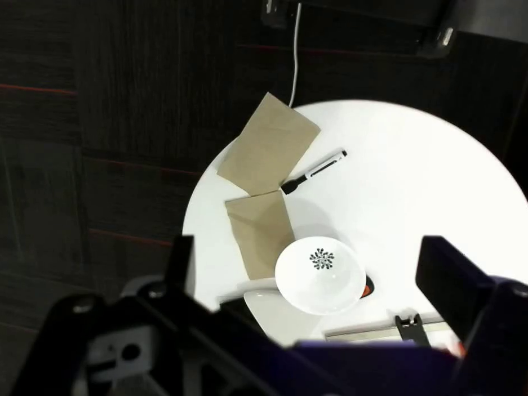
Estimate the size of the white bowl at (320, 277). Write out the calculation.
Actual span: about 14.5 cm
Edges: (275, 276), (365, 276)
Span in the image = 365 - 275 = 90 px
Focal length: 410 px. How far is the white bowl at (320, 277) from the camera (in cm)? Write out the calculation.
Depth = focal length * actual span / span in the image = 410 * 14.5 / 90 = 66.1 cm
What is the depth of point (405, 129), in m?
0.63
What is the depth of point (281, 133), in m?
0.67
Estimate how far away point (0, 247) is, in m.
1.80
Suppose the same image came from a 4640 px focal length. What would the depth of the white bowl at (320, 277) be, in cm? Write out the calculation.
Depth = focal length * actual span / span in the image = 4640 * 14.5 / 90 = 747.6 cm
